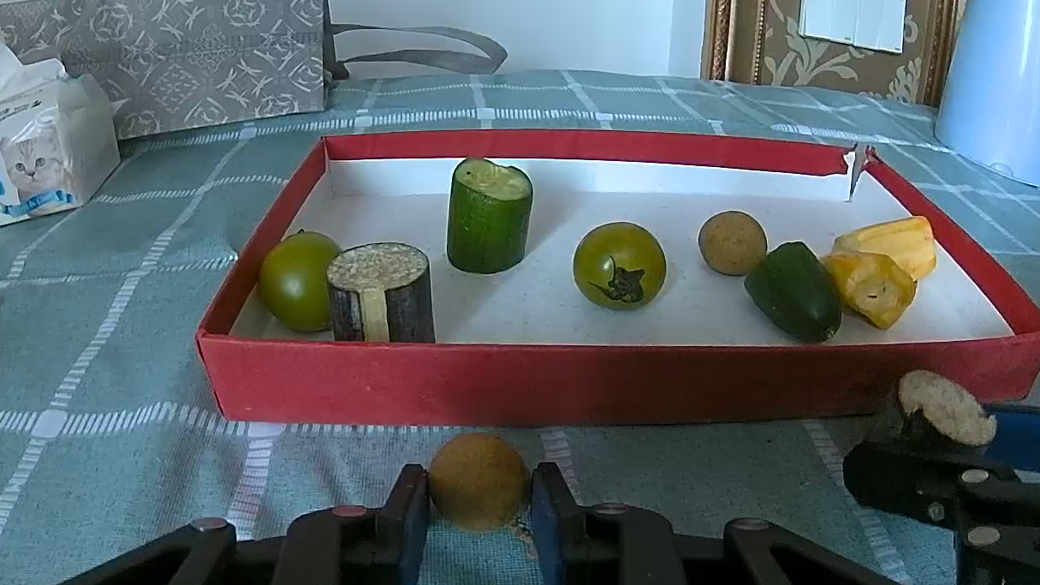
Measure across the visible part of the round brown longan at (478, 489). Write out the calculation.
Physical span ~ 2.4 cm
Edge pixels: (478, 432), (478, 532)
Span in the image = 532 - 432 = 100 px
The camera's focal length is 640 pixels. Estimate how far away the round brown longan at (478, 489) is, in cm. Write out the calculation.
Distance = focal length * physical span / span in the image = 640 * 2.4 / 100 = 15.4 cm
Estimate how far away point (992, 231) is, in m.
0.336
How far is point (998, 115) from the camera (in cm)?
43.7
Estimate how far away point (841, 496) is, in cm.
16.8
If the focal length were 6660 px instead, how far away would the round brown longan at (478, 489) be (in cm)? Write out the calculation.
Distance = focal length * physical span / span in the image = 6660 * 2.4 / 100 = 159.8 cm
